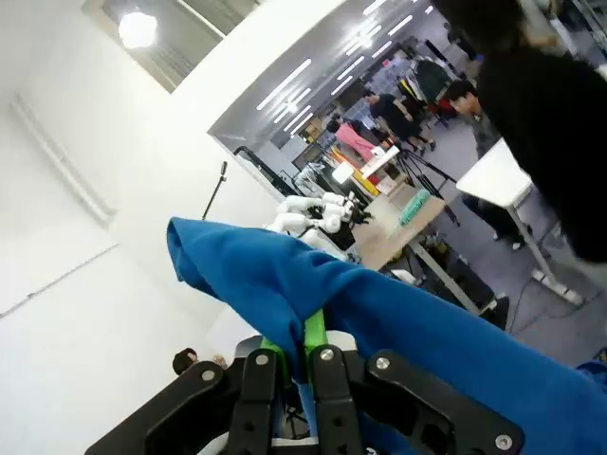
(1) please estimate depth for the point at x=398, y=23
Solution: 5.30 metres
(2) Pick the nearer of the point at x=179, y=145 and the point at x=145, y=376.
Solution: The point at x=145, y=376
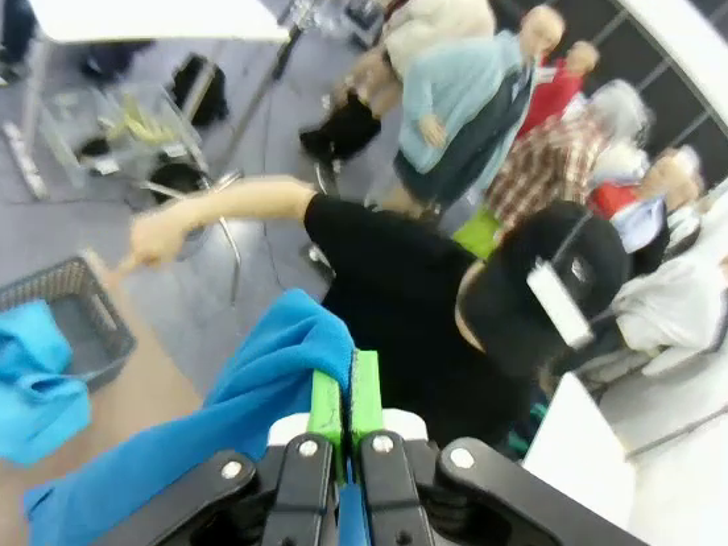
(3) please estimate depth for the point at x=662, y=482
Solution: 2.10 metres
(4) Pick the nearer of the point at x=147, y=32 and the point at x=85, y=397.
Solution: The point at x=85, y=397
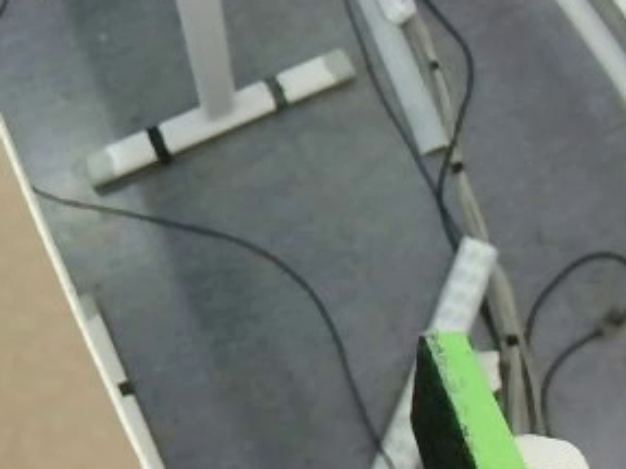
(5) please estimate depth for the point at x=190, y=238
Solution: 1.32 metres
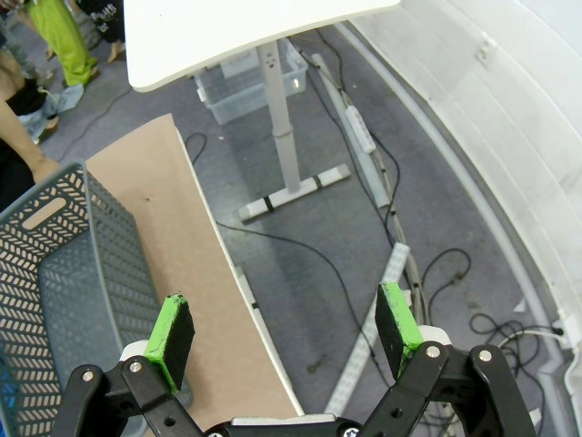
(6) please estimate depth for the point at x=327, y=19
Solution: 0.55 metres
